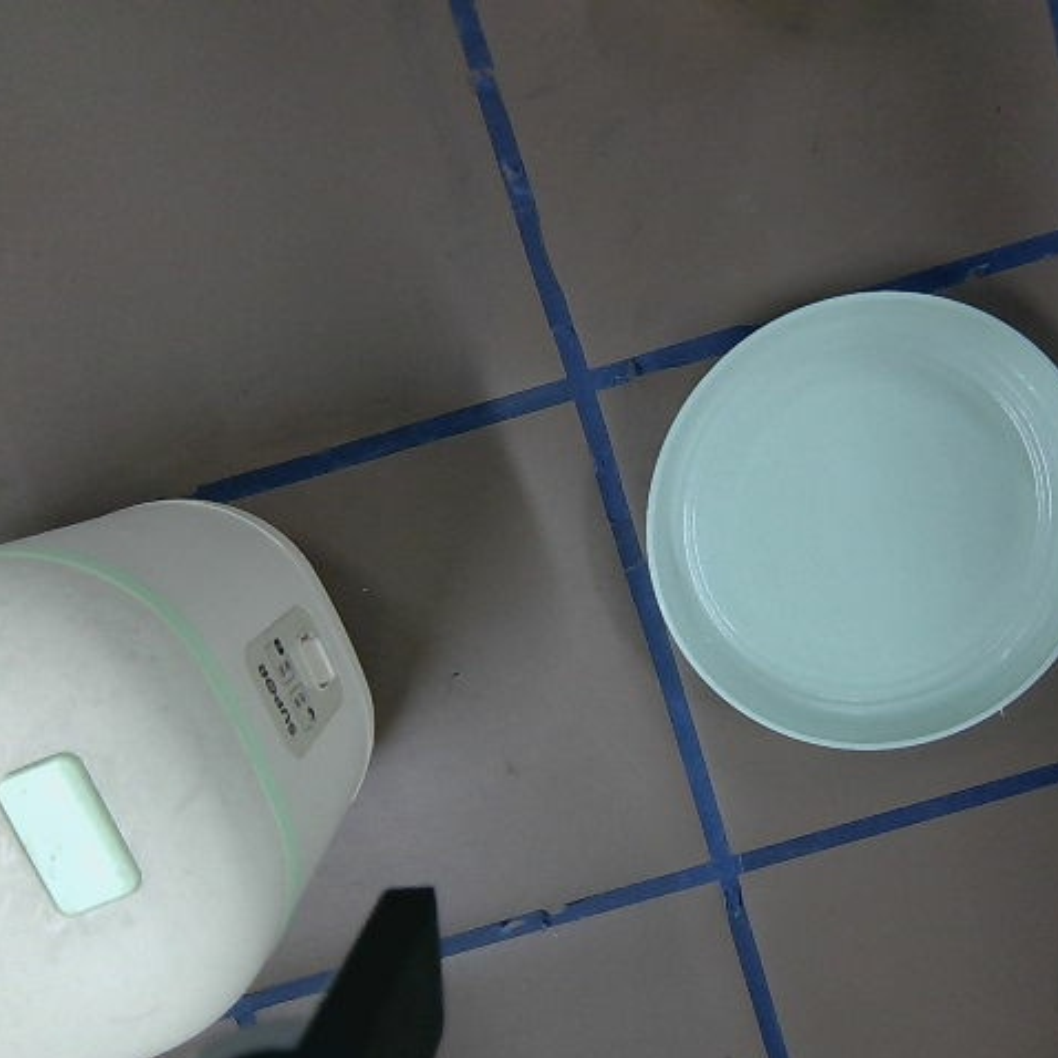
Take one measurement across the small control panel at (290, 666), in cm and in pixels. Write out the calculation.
Real size ≈ 4.2 cm
Edge pixels: (270, 627), (322, 727)
Size in pixels = √((322 - 270)² + (727 - 627)²) = 113 px
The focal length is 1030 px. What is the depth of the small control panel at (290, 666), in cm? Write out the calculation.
Distance from the camera = focal length × real size / size in pixels = 1030 × 4.2 / 113 = 38.3 cm
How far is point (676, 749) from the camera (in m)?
0.484
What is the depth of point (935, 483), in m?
0.456
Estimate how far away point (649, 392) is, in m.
0.453
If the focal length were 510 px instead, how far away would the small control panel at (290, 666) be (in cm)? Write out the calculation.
Distance from the camera = focal length × real size / size in pixels = 510 × 4.2 / 113 = 19.0 cm
